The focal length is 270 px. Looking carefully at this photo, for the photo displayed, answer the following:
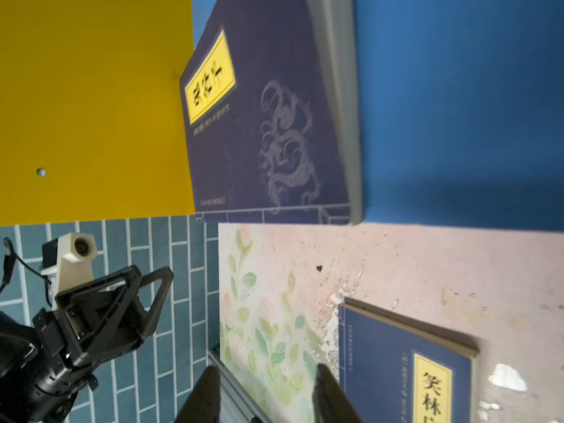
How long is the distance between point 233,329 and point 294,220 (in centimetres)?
45.2

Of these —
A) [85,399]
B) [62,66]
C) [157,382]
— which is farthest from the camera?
[157,382]

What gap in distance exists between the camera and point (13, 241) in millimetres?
399

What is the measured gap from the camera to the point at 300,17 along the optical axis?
0.123 m

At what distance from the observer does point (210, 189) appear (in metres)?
0.233

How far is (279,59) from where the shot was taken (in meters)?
0.140

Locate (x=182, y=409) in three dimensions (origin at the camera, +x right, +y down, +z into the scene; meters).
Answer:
(-0.028, 0.052, 0.071)

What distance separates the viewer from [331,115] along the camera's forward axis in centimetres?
12.1

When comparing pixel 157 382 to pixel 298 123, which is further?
pixel 157 382

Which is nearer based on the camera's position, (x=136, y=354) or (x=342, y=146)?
(x=342, y=146)

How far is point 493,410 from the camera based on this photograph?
21.1cm

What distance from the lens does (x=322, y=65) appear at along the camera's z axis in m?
0.120

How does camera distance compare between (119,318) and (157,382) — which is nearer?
(119,318)

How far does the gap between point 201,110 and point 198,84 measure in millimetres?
19

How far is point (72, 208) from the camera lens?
0.668 feet

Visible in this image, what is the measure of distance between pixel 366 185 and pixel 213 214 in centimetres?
14.7

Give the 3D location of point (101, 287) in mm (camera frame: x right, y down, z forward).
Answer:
(-162, 64, 225)

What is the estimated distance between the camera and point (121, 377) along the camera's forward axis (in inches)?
20.18

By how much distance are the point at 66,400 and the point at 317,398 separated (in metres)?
0.300

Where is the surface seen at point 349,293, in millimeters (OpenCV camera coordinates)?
(76, 88, 310)

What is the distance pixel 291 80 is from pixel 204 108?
0.108 m

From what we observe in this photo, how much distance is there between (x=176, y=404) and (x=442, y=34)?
75.3cm

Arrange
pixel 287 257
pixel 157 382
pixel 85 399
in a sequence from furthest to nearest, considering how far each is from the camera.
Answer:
pixel 157 382
pixel 85 399
pixel 287 257
